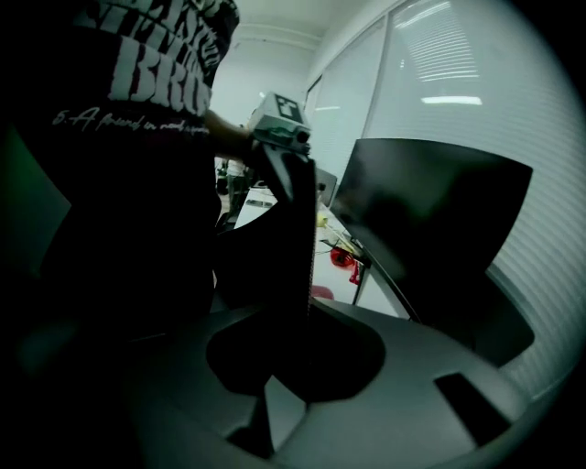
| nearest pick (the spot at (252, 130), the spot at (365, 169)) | The spot at (252, 130). |
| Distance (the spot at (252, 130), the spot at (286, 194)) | 119 mm. |
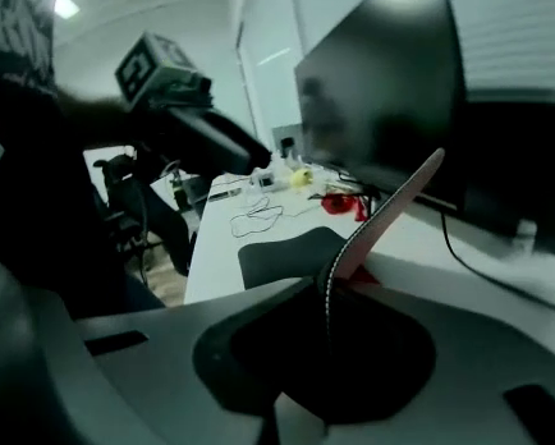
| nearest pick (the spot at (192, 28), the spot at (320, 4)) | The spot at (320, 4). |
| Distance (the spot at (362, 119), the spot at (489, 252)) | 353 mm. |
